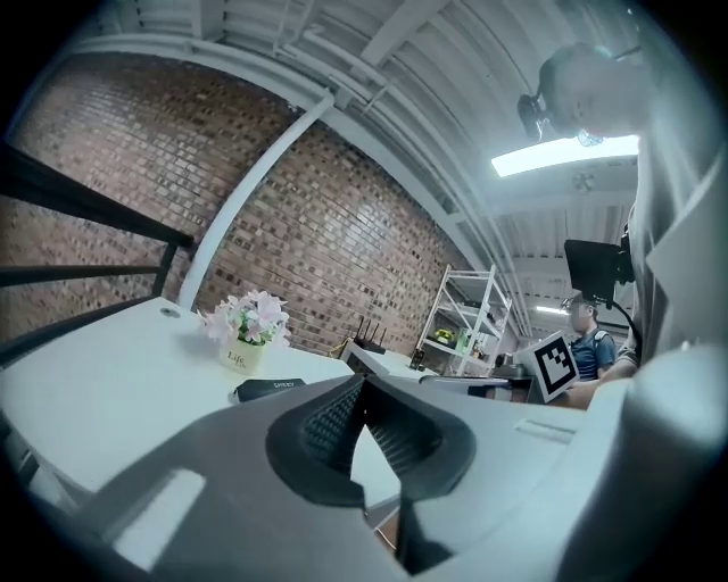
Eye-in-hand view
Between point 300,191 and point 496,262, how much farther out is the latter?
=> approx. 3.9 ft
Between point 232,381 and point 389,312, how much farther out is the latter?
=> approx. 4.6 ft
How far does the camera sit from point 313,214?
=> approx. 4.0 ft
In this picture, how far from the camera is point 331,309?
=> approx. 4.5 ft
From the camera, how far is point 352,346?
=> approx. 4.5 ft
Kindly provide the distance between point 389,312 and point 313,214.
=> approx. 3.7 ft
